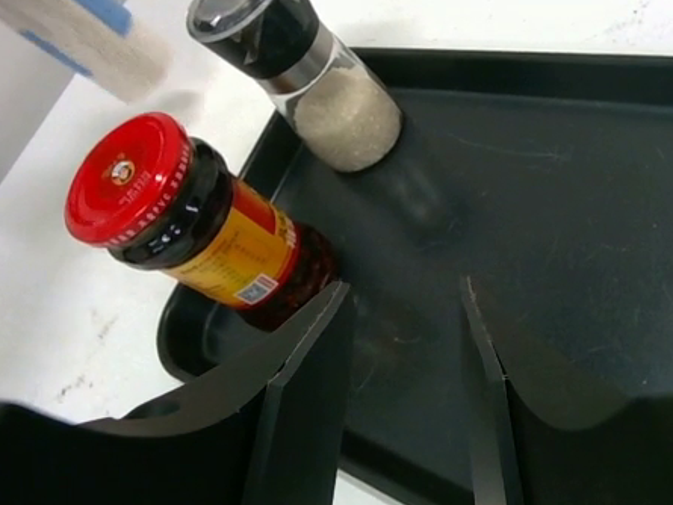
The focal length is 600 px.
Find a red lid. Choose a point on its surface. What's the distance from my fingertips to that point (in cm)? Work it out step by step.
Where the fingertips would meet: at (404, 292), depth ≈ 14.9 cm
Red lid: at (127, 180), depth ≈ 25.0 cm
Ahead = object depth − fingertip depth = 25.0 − 14.9 = 10.1 cm
Right of the fingertips ≈ -12.0 cm
Down from the fingertips ≈ -3.4 cm
Distance = √(ahead² + right² + down²) = √(10.1² + (-12.0)² + (-3.4)²) = 16.0 cm
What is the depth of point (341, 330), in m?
0.134
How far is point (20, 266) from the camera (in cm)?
51.4
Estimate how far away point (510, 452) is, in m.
0.071
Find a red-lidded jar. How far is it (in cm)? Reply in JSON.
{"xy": [155, 198], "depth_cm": 24.2}
